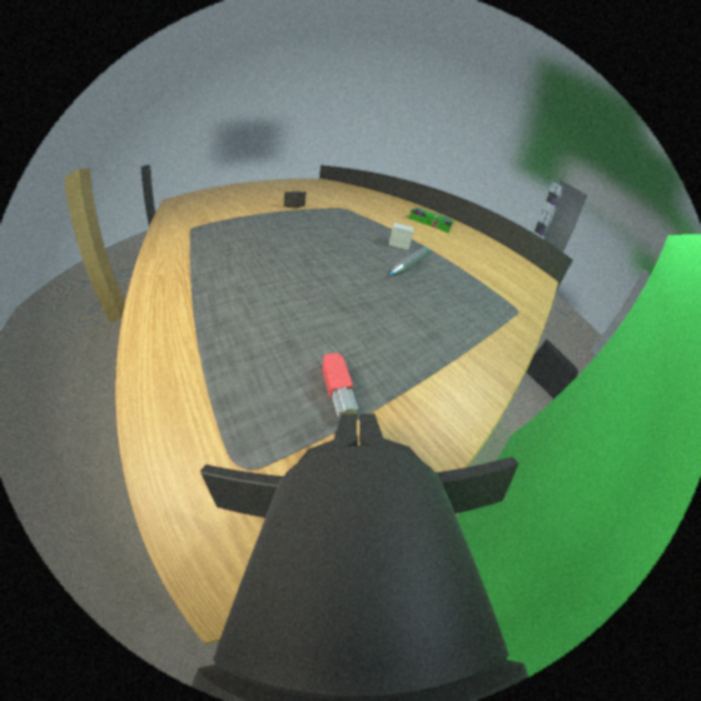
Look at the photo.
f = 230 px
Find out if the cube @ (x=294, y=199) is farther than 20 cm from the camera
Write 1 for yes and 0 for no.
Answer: 1
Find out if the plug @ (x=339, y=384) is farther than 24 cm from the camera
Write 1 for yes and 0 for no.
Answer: 0
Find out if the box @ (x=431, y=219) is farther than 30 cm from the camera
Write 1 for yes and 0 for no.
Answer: 1
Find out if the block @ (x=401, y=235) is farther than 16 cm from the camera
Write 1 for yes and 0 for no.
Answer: 1
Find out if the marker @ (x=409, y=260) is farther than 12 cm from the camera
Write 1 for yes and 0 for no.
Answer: 1
